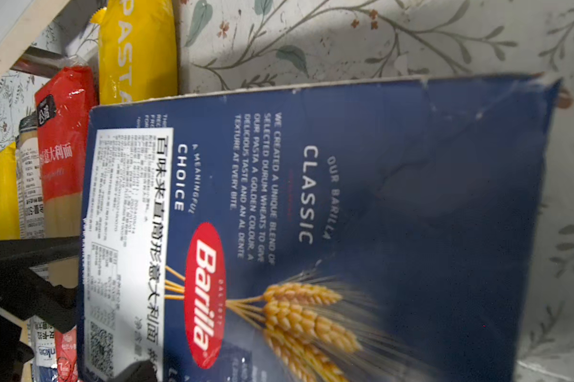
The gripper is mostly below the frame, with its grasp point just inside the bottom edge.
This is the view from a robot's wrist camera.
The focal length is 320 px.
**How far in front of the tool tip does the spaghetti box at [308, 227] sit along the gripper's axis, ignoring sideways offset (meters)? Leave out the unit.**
0.018

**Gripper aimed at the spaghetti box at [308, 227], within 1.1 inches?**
No

